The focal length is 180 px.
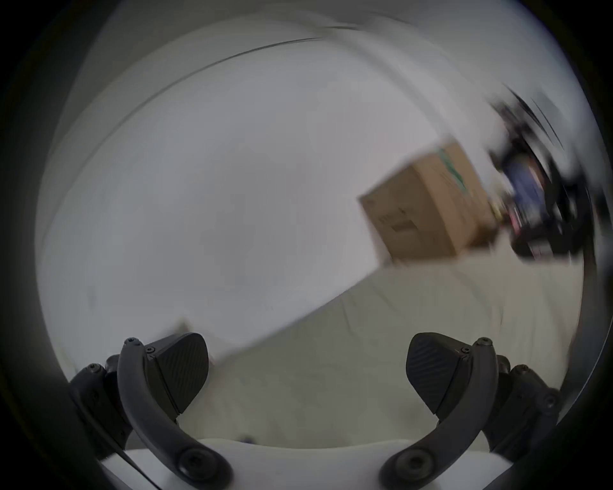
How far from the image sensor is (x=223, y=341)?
3.407ft

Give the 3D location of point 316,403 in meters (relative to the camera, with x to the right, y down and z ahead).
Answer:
(0.027, 0.441, 0.377)

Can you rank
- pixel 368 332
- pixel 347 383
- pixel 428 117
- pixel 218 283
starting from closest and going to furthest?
pixel 347 383 < pixel 368 332 < pixel 218 283 < pixel 428 117

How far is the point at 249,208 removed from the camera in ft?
3.657

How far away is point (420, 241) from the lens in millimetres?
847

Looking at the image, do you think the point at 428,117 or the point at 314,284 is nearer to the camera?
the point at 314,284

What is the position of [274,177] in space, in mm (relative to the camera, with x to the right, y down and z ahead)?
(-220, -459, 1147)

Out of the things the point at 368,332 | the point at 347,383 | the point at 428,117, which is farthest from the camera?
the point at 428,117

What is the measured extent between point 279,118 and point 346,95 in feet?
2.357

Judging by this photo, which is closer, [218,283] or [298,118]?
[218,283]

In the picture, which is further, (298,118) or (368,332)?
(298,118)

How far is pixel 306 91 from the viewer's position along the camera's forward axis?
4.015 ft

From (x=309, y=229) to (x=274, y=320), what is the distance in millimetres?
639

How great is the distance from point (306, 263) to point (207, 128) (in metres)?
1.299

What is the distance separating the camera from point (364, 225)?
4.039 feet

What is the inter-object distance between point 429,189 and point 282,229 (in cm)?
86.2

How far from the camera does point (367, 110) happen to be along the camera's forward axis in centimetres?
129.8

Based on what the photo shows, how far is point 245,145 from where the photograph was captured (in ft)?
3.696

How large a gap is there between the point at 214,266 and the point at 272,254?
392 millimetres

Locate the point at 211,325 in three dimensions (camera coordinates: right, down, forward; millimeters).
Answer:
(-643, 538, 1034)

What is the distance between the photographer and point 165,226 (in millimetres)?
1012

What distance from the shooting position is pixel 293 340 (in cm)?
82.8

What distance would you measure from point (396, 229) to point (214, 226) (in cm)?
113.8
